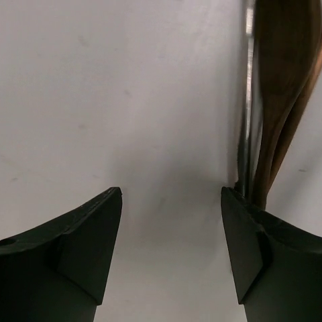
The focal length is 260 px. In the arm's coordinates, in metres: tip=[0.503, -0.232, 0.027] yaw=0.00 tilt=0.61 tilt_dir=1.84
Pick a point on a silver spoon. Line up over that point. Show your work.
Silver spoon: pixel (250, 74)
Going straight down, the gripper lands at: (171, 189)
Offset right in the image ≈ 0.040 m
Offset up in the image ≈ 0.064 m
Image right, in the arm's axes = (cos(yaw), sin(yaw)) = (cos(0.00), sin(0.00)) = (1.000, 0.000)
Image up, in the arm's axes = (-sin(yaw), cos(yaw)) = (0.000, 1.000)
Move = offset right × image right + offset up × image up = 0.040 × (1.000, 0.000) + 0.064 × (0.000, 1.000) = (0.040, 0.064) m
New position = tip + move = (0.503, -0.232) + (0.040, 0.064) = (0.543, -0.168) m
Distance to move = √(0.040² + 0.064²) = 0.075 m
Lined up before the move (within 0.02 m)? 0.075 ≥ 0.02, so no
